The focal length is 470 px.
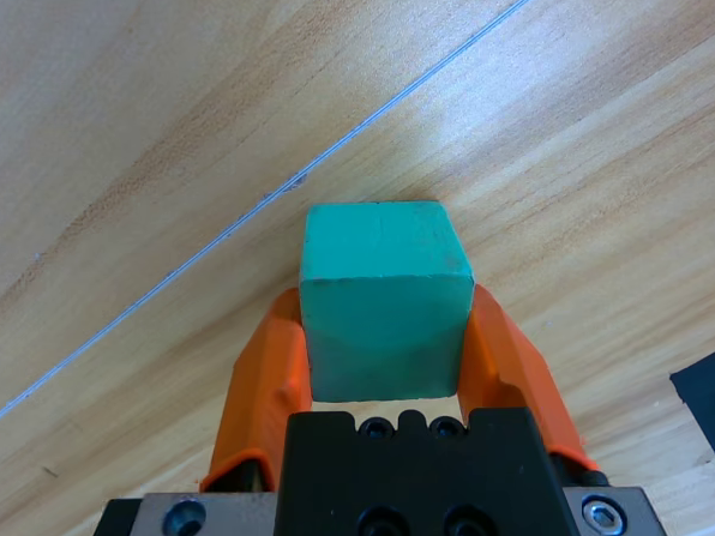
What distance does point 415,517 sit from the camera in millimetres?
63

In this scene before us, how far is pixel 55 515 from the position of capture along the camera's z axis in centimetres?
21.5

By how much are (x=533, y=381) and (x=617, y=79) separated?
86 millimetres

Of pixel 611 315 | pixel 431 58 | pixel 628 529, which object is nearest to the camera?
pixel 628 529

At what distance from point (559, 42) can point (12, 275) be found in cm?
17.3

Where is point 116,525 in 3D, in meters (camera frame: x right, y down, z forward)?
(-0.038, 0.040, 0.072)

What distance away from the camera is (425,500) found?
0.065 metres

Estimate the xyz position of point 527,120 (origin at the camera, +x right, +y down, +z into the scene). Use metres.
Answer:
(0.047, -0.040, 0.130)

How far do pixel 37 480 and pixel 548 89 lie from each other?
0.817 ft

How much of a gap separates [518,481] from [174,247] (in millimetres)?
117

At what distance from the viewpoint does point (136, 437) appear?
190 mm

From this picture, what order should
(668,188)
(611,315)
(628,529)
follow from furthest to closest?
(611,315) → (668,188) → (628,529)

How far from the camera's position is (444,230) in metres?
0.120

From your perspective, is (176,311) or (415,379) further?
(176,311)

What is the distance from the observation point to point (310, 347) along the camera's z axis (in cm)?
11.6

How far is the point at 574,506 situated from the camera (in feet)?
0.231

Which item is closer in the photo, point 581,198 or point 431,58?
point 431,58

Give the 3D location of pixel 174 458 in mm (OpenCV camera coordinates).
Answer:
(-78, 82, 198)

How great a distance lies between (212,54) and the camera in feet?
0.383

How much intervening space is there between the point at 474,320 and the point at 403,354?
0.019 meters

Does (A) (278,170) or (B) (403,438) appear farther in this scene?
(A) (278,170)

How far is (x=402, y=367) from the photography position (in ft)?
0.394

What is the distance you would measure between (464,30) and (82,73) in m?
0.096
